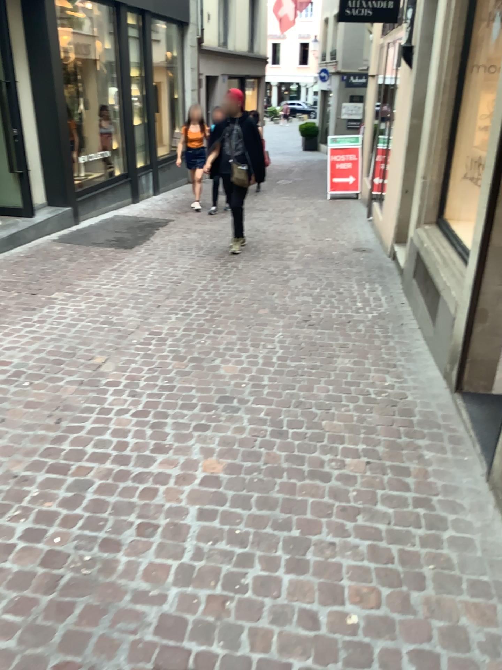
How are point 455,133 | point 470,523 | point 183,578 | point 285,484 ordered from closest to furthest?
1. point 183,578
2. point 470,523
3. point 285,484
4. point 455,133

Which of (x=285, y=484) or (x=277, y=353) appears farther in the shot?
(x=277, y=353)

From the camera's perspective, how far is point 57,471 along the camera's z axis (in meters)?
2.45

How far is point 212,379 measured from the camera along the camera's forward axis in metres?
3.33

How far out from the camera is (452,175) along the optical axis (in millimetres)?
4578

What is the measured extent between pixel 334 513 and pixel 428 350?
5.97 feet

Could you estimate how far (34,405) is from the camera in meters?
3.01

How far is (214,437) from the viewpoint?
2.73 m

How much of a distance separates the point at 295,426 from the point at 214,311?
6.15ft

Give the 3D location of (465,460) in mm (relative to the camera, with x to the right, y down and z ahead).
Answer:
(979, 603, 2512)

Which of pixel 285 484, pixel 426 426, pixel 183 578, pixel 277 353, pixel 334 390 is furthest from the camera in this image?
pixel 277 353

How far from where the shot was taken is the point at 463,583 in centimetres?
186

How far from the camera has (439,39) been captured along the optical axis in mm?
4160

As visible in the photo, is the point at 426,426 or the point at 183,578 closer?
the point at 183,578

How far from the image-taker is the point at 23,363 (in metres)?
3.50

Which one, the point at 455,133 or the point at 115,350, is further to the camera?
the point at 455,133

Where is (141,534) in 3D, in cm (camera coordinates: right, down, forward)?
(-41, 78, 208)

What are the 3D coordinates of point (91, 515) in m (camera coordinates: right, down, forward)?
(-0.62, 0.74, 2.18)

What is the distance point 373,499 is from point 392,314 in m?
2.41

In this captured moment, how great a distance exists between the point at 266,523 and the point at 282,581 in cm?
29

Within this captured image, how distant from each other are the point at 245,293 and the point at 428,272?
161 centimetres

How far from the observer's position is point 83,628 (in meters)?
1.70

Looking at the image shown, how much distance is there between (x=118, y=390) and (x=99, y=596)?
151cm
